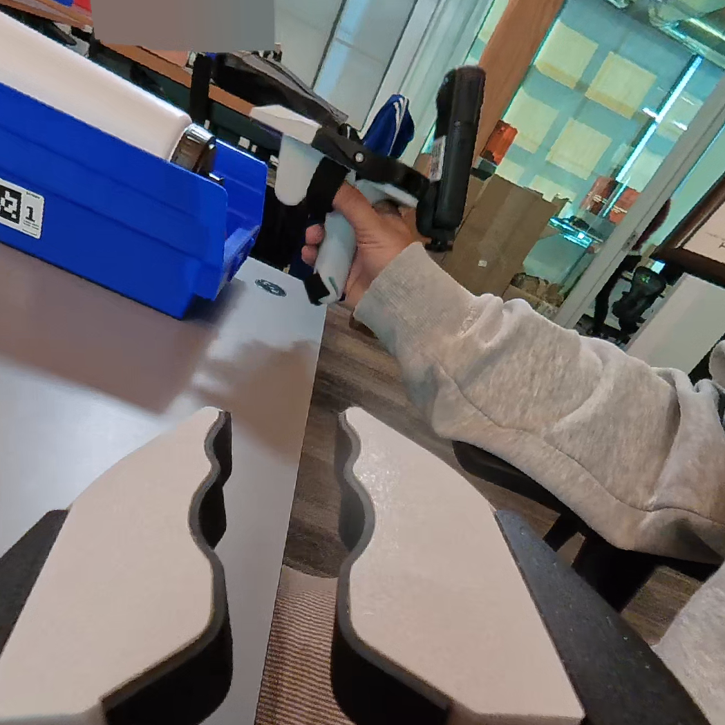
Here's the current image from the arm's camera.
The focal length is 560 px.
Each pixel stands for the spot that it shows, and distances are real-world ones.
(1) Distance between the spot at pixel column 690, row 704 and the spot at pixel column 562, row 617 please
Solution: 1.6 centimetres.
(2) Distance between the spot at pixel column 464, row 692 and the spot at pixel column 287, row 609 please
Solution: 20.3 centimetres.
(3) Distance between the spot at pixel column 663, row 254 and the spot at pixel column 501, row 90 please
Solution: 220.1 centimetres.
(4) Which is the more distant of the spot at pixel column 562, row 617 and the spot at pixel column 501, row 90?
Solution: The spot at pixel column 501, row 90.
(5) What's nearer the camera in this picture, the spot at pixel column 287, row 609 or the spot at pixel column 314, row 549?
Solution: The spot at pixel column 287, row 609.
(6) Which has the lower depth value, the spot at pixel column 663, row 254 or the spot at pixel column 690, row 704?
Solution: The spot at pixel column 690, row 704.
(7) Quick one: depth of the spot at pixel column 464, row 692?
Solution: 6.2 centimetres.
